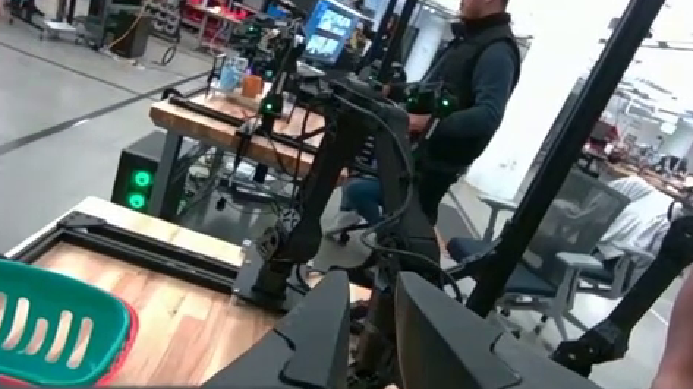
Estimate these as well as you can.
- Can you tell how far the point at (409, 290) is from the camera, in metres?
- 0.094 metres
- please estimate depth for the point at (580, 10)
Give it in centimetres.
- 415.1 centimetres
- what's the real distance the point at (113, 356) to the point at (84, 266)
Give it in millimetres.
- 319 millimetres
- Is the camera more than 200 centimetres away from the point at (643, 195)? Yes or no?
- Yes
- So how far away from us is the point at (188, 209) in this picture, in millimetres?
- 2641 millimetres
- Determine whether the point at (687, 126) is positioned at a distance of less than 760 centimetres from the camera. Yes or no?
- Yes
